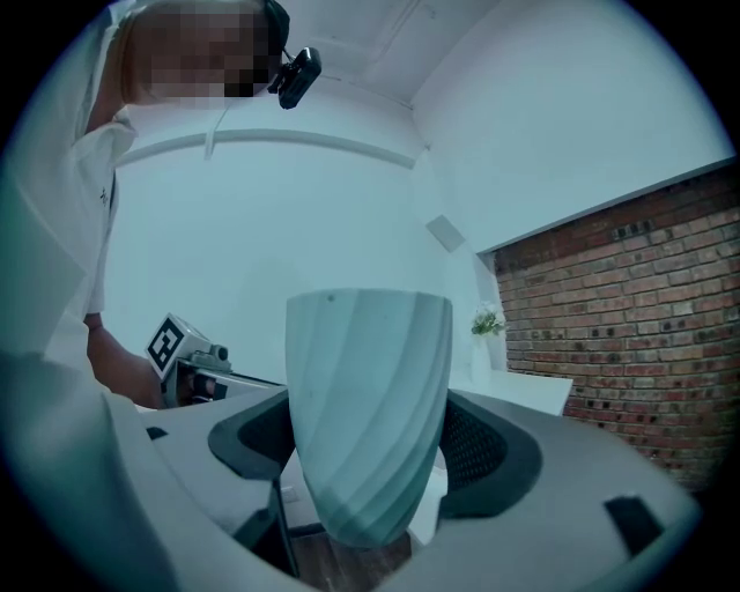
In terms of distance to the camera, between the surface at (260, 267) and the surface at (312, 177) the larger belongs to the surface at (312, 177).
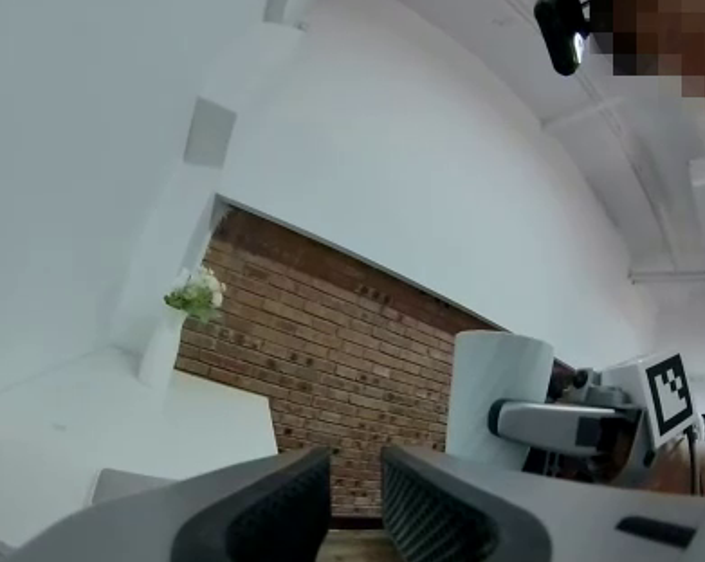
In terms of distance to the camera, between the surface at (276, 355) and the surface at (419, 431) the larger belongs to the surface at (419, 431).
